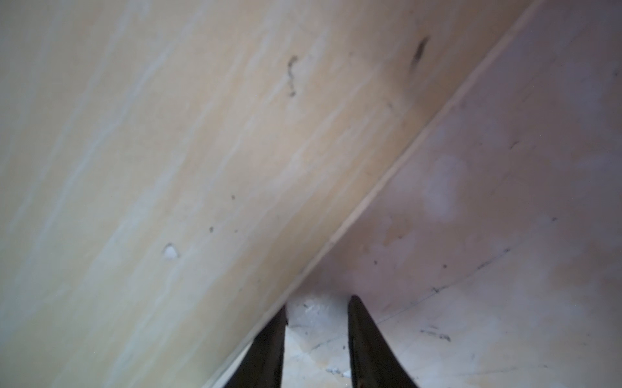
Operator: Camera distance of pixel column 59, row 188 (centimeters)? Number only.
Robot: 7
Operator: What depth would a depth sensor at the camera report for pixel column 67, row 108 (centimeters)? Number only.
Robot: 6
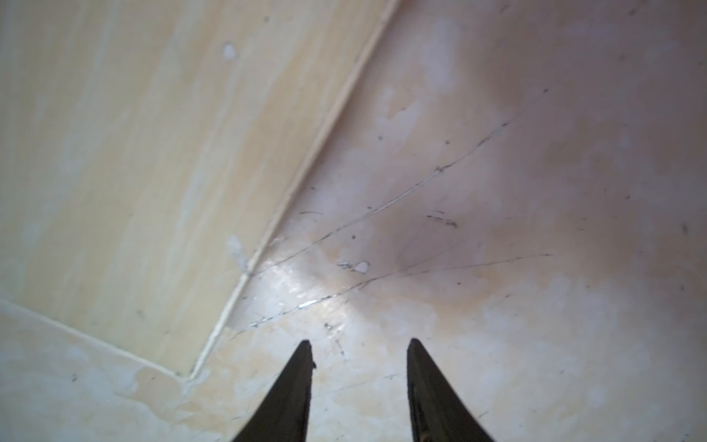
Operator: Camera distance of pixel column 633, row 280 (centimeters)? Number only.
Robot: 14
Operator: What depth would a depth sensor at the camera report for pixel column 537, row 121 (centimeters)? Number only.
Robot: 11
